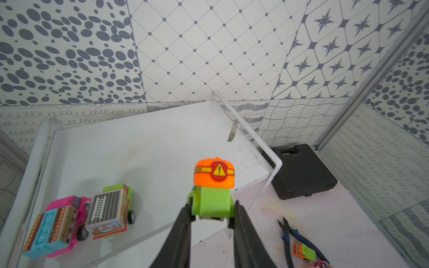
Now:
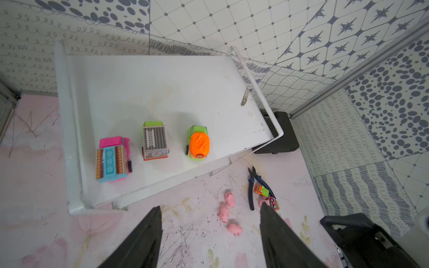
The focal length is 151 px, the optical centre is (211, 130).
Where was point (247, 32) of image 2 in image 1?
[232, 78]
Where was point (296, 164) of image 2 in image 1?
[345, 206]
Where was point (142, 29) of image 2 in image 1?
[139, 99]
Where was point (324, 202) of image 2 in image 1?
[415, 260]
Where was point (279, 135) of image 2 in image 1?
[277, 165]
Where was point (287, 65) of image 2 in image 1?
[285, 97]
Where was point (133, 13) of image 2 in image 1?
[130, 89]
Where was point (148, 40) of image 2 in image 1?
[146, 107]
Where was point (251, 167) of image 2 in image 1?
[282, 219]
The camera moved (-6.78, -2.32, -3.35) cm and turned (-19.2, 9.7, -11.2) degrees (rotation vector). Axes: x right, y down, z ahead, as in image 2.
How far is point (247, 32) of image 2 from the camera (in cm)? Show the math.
In image 1: (232, 78)
Lens distortion: small, but non-square pixels can throw off triangulation
Depth ≈ 42.1 cm
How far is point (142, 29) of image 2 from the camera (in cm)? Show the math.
In image 1: (139, 99)
Lens distortion: small, but non-square pixels can throw off triangulation
Depth ≈ 37.0 cm
